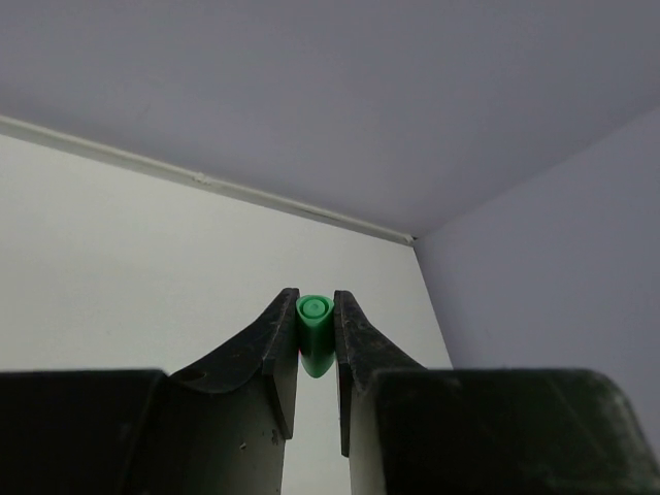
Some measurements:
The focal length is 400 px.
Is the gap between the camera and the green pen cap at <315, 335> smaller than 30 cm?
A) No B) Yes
B) Yes
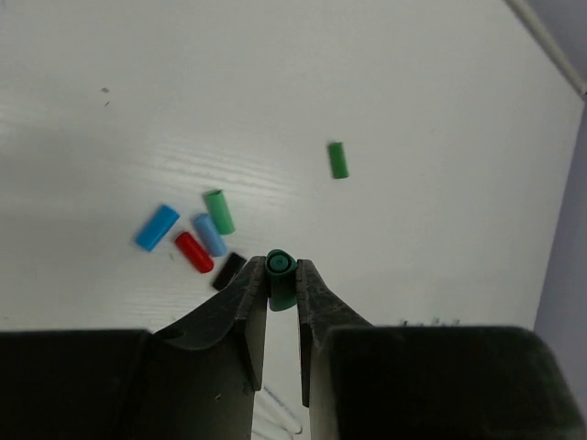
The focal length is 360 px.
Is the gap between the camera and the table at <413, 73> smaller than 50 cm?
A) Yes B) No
A) Yes
